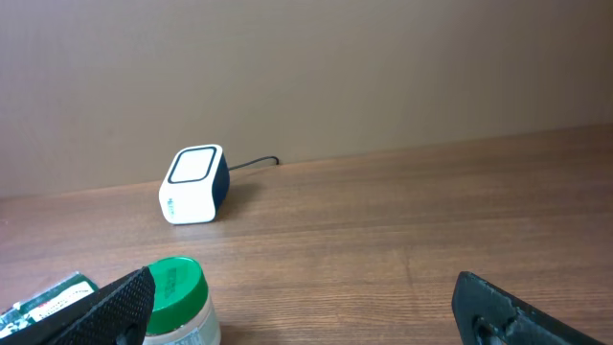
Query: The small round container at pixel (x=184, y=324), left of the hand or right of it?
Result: Left, no doubt.
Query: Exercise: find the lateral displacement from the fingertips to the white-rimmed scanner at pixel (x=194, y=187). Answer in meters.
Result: From here, 0.169 meters left.
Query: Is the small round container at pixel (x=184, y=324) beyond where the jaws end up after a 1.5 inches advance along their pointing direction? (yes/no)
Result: Yes.
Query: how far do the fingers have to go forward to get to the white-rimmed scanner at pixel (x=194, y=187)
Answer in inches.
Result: 13.8 inches forward.
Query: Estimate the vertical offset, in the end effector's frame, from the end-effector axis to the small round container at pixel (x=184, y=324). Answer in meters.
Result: The gripper should go 0.134 meters down.
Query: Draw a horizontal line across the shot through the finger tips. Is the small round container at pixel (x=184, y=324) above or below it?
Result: In the shot, the small round container at pixel (x=184, y=324) is below the finger tips.
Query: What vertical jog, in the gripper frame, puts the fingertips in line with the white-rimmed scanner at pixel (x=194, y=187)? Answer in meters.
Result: The gripper should go 0.149 meters down.
